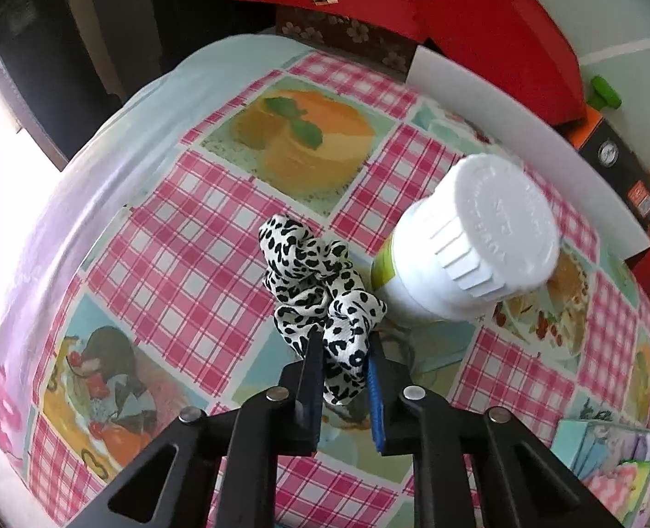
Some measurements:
The depth of point (239,192) is 176 millimeters.
The camera is separated from point (502,311) by 168 millimeters.
The camera depth at point (376,161) is 196 millimeters.
As for point (529,228) and point (575,213), the farther away is point (575,213).
Point (565,169) sits 221 millimeters from the camera.
From the lens, point (102,203) is about 162 millimeters away.
A string stretched from point (239,192) to point (575,213) would measure 317 millimeters.
